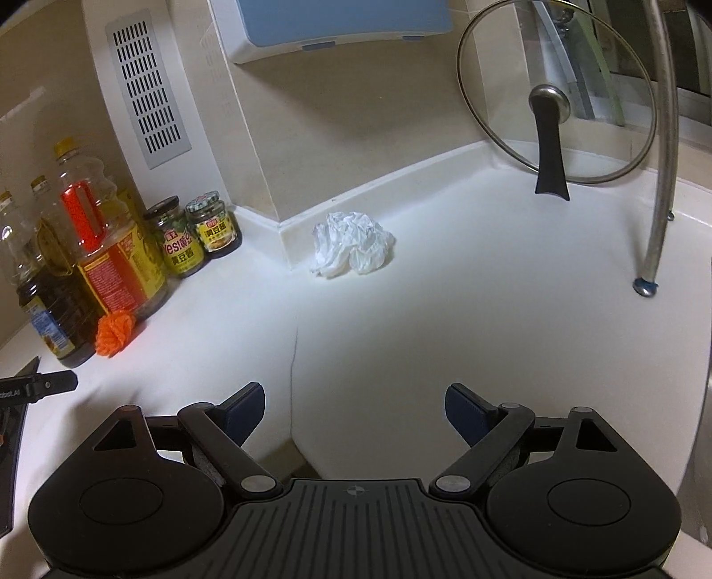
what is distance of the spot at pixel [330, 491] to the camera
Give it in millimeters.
56 millimeters.
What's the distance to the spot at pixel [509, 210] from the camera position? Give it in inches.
16.7 inches.
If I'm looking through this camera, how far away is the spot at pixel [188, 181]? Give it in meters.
0.504 meters.
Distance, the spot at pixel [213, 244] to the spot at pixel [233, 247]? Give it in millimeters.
35 millimeters.
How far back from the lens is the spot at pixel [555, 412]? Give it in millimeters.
186 millimeters.
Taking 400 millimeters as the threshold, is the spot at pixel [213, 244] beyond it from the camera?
Yes.
